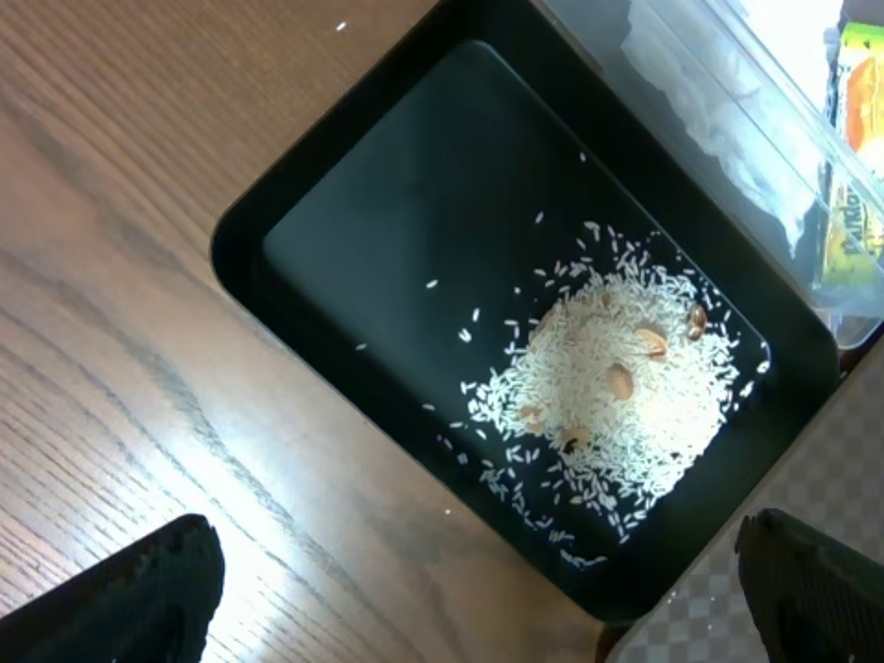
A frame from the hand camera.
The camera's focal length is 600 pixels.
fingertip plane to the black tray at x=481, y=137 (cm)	25
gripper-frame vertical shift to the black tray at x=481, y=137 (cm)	up by 3
